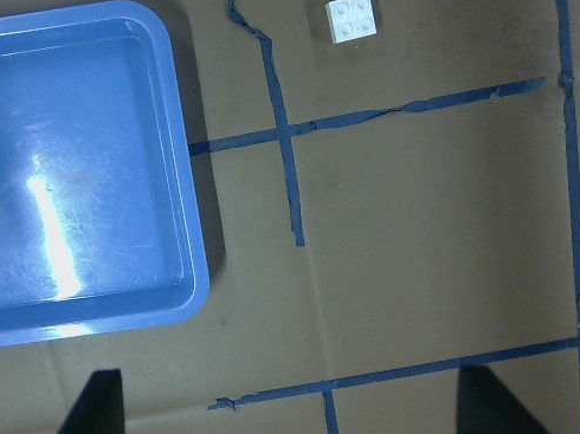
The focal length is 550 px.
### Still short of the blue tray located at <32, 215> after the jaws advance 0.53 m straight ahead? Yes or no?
No

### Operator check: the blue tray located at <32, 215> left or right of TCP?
left

